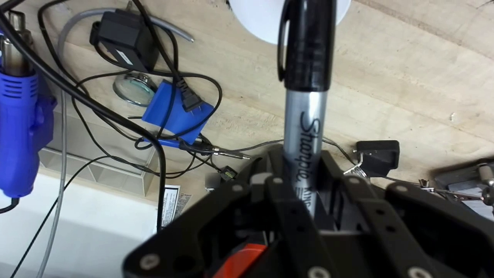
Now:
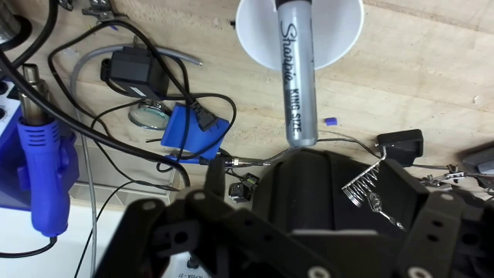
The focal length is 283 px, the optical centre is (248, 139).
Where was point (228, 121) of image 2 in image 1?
[213, 106]
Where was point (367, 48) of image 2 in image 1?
[355, 48]
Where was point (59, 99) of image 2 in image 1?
[44, 58]
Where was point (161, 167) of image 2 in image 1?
[140, 145]
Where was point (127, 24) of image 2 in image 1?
out of view
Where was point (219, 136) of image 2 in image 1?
[202, 120]
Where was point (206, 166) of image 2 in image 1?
[185, 152]
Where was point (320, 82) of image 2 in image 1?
hidden
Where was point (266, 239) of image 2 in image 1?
on the gripper
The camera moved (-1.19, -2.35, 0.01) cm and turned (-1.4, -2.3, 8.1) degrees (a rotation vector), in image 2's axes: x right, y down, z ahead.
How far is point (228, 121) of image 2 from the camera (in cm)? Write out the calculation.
Same point in image 1: (213, 106)
Lens distortion: small
Corrected for the turn = (213, 106) rotated by (1.4, 2.3, -8.1) degrees = (220, 104)
Shift in y = 104 - 121 = -17 px
Pixels from centre = 104 - 139 = -35 px
Depth = (focal length * move down - pixels from centre * move ahead) / shift = (283 * (-2.35) - (-35) * 0.01) / (-17) = (-665.05 - (-0.35)) / (-17) = -664.7 / (-17) = 39.1 cm
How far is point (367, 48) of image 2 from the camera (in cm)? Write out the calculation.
Same point in image 1: (355, 48)
Lens distortion: small
Corrected for the turn = (355, 48) rotated by (1.4, 2.3, -8.1) degrees = (354, 23)
Shift in y = 23 - 48 = -25 px
Pixels from centre = 23 - 139 = -116 px
Depth = (focal length * move down - pixels from centre * move ahead) / shift = (283 * (-2.35) - (-116) * 0.01) / (-25) = (-665.05 - (-1.16)) / (-25) = -663.89 / (-25) = 26.6 cm
